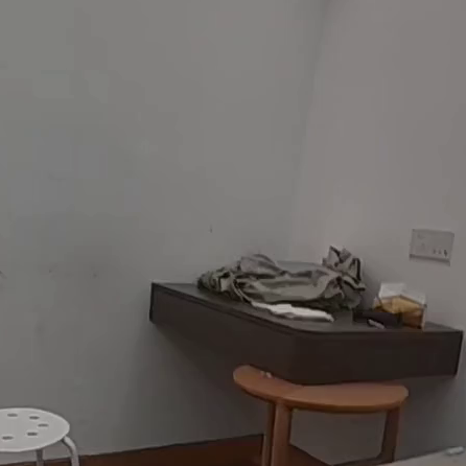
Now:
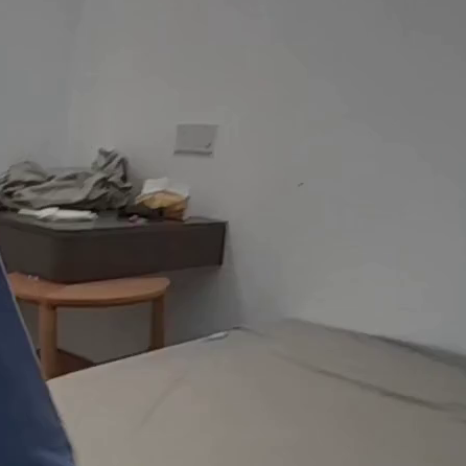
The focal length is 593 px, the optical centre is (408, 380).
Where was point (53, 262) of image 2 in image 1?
[289, 361]
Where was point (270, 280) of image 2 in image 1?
out of view
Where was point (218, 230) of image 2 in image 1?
[455, 339]
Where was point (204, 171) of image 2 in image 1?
[440, 279]
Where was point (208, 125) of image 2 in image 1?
[444, 232]
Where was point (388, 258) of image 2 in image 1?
out of view
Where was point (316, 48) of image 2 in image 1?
out of view
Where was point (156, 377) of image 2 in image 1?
out of view
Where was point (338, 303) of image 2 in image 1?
out of view
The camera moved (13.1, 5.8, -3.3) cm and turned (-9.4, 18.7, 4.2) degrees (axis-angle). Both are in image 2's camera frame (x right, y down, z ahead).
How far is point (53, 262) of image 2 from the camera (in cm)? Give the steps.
In image 1: (289, 361)
Lens distortion: too large to triangulate
Depth ~ 126.3 cm
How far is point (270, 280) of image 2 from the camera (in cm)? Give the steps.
In image 1: out of view, so can't triangulate
Depth ~ 173.4 cm
